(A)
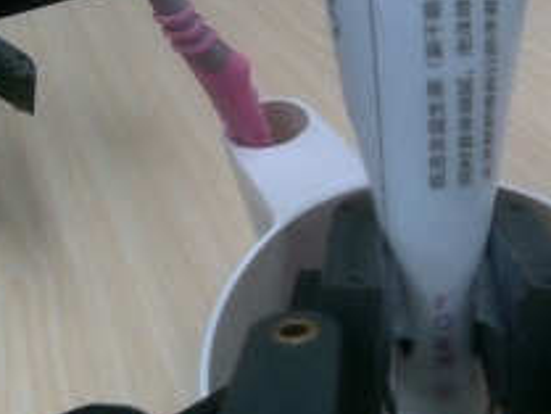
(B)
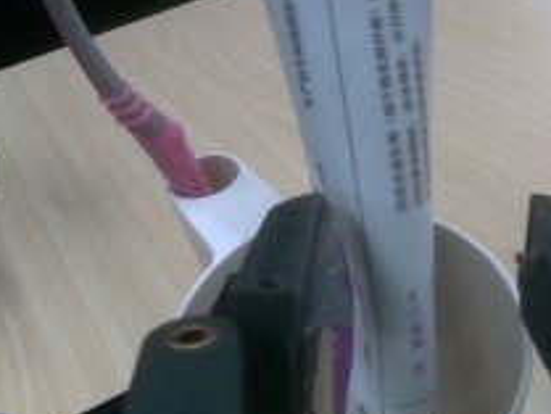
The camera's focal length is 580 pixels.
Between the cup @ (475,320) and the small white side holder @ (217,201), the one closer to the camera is the cup.
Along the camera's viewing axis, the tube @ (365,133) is 4 inches out.
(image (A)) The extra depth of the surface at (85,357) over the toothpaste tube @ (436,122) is 6 inches.
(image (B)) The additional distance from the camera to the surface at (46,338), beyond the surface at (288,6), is 7 inches.
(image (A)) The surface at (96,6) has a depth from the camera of 18 inches.
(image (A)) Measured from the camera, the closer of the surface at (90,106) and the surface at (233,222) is the surface at (233,222).
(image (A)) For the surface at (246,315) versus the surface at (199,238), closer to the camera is the surface at (246,315).
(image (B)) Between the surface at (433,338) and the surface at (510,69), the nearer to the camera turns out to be the surface at (433,338).
